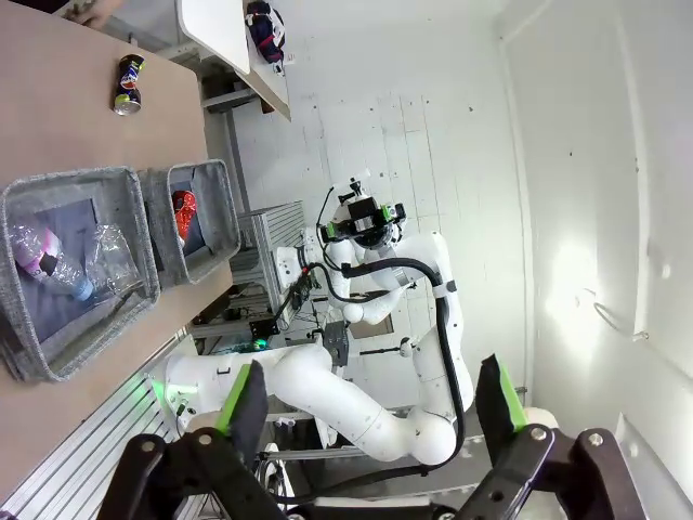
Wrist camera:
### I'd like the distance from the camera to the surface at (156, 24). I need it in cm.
Approximately 183.5 centimetres.

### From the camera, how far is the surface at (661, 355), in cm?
I'd say 163.8 centimetres.

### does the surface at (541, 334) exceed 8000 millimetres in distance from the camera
No

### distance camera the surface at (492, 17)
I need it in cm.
The surface at (492, 17) sits about 311.4 centimetres away.

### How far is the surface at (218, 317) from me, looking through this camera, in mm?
It's 2379 millimetres away.

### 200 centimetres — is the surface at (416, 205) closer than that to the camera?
No

